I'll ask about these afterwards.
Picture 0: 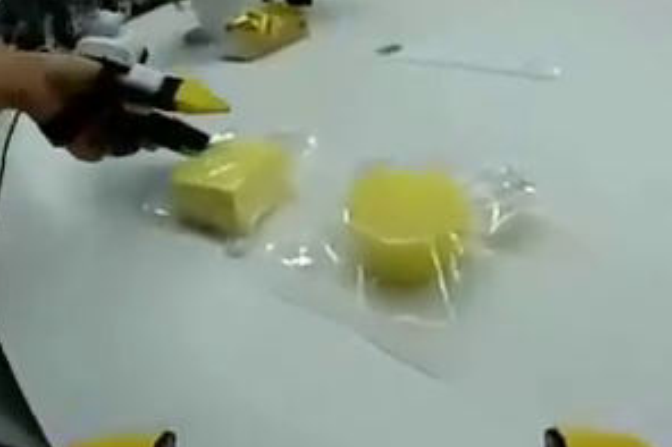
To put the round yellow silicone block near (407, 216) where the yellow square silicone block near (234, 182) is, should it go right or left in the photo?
Left
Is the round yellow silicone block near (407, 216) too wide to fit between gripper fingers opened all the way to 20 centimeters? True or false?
False
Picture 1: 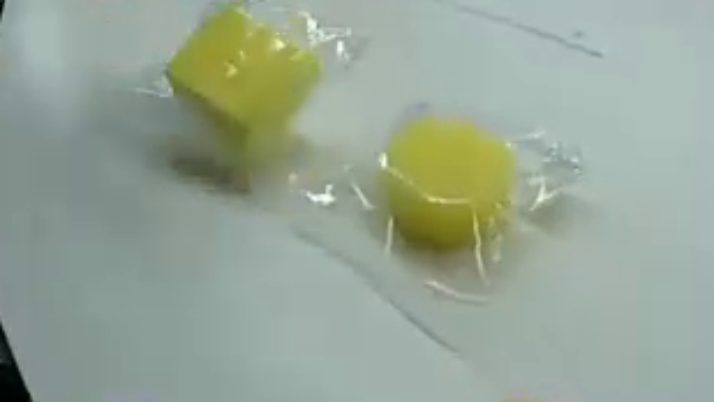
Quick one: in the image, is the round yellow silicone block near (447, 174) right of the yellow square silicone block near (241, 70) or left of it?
Right
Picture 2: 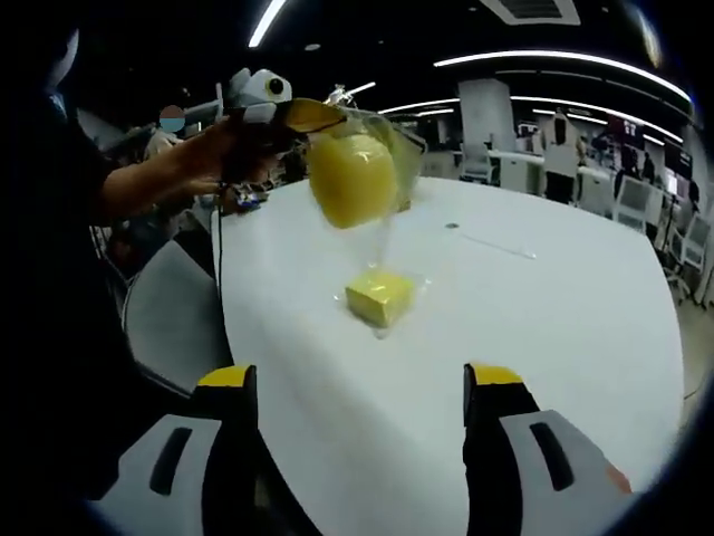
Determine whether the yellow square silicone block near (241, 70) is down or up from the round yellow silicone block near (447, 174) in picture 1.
Up
